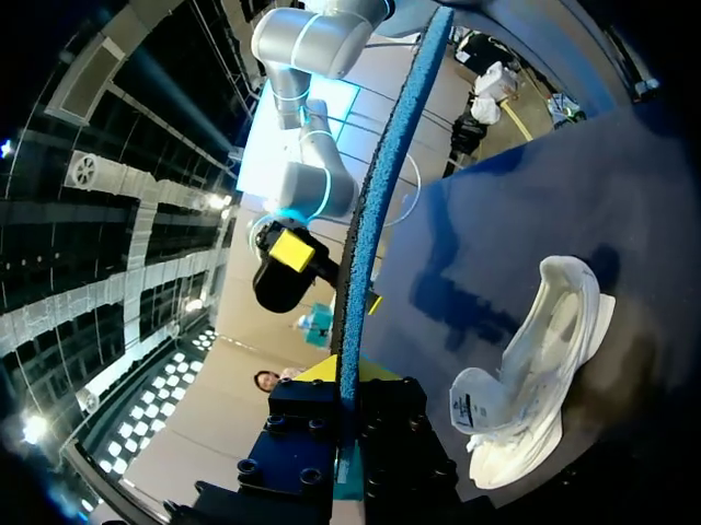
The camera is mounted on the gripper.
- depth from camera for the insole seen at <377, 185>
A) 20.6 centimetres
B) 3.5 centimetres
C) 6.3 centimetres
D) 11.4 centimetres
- C
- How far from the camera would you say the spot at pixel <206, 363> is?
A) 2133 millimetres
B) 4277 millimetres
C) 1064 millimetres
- A
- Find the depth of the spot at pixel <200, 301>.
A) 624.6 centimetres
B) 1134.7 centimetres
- A
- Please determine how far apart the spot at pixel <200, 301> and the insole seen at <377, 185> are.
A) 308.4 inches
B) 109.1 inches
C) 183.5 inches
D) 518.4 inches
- A
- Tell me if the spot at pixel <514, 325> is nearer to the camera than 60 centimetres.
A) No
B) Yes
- B
